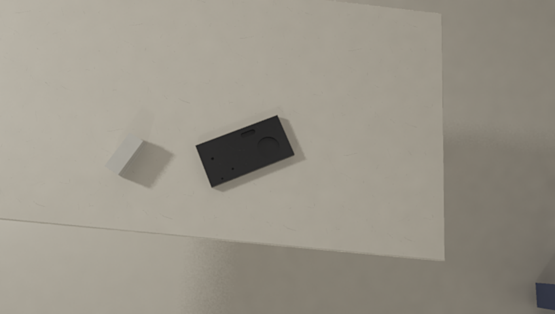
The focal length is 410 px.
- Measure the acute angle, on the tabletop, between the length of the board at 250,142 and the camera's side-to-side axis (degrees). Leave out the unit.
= 23
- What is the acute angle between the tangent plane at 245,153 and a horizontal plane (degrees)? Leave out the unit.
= 0
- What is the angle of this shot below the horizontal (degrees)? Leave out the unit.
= 75
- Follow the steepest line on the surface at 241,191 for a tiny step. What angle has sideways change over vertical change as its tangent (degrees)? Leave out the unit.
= 90
